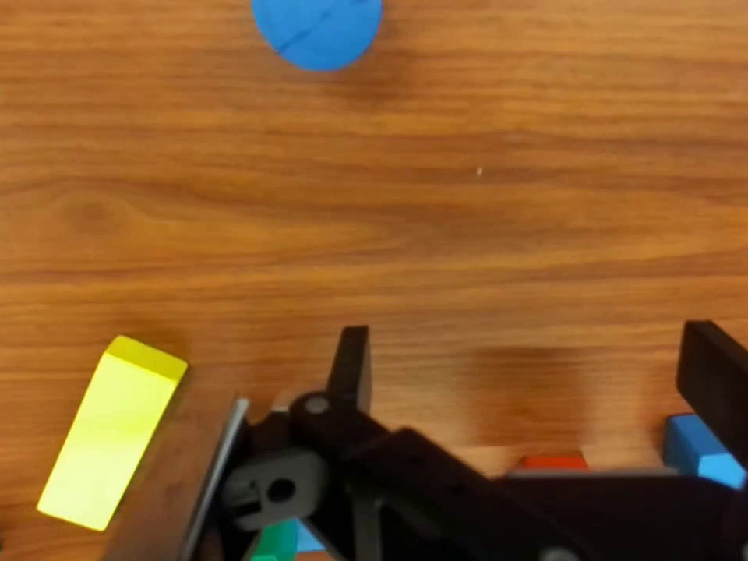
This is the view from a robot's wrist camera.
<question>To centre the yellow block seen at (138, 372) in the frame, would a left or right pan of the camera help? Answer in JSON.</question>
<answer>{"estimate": "left"}</answer>
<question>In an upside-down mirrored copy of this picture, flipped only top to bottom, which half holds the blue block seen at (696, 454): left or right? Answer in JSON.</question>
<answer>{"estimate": "right"}</answer>
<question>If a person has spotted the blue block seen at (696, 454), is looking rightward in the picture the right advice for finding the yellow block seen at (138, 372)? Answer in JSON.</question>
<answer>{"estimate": "no"}</answer>
